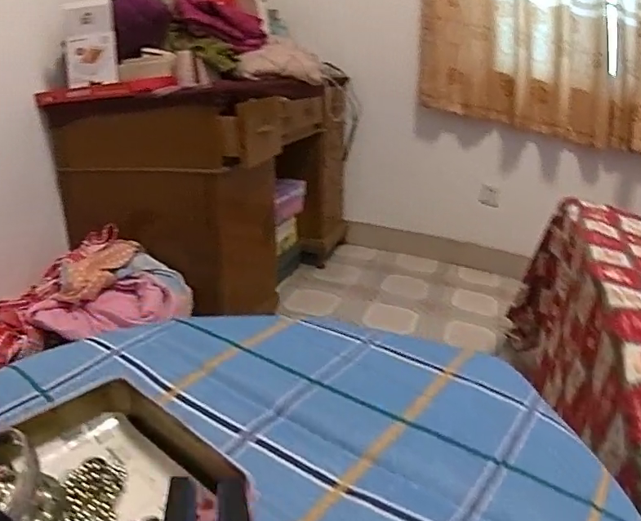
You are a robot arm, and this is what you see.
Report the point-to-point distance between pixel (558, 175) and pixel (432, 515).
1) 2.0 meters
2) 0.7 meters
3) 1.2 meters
1) 2.0 meters
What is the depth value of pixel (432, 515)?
0.3 meters.
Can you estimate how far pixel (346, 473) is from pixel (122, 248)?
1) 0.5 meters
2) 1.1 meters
2) 1.1 meters
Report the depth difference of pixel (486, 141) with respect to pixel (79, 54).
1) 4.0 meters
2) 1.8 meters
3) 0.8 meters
3) 0.8 meters
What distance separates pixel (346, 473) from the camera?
0.3 meters.
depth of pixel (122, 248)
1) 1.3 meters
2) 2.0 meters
1) 1.3 meters
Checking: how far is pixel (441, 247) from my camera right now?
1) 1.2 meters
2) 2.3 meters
2) 2.3 meters
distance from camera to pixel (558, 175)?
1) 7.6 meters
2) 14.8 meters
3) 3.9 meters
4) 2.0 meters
4) 2.0 meters
